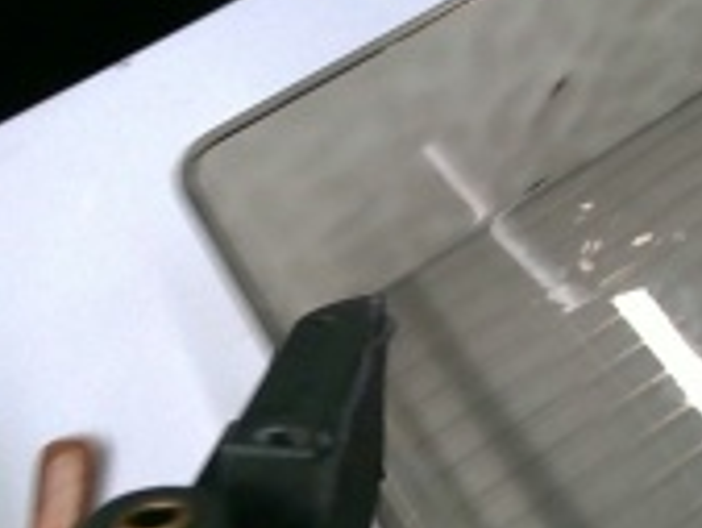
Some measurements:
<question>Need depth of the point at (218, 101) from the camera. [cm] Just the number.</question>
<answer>32.9</answer>
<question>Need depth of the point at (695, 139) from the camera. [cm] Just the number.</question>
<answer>25.3</answer>
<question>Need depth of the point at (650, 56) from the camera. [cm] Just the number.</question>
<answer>24.3</answer>
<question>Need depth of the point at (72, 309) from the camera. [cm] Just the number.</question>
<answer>29.2</answer>
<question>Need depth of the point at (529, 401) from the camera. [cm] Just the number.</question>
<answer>22.4</answer>
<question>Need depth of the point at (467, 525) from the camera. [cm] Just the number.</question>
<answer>21.1</answer>
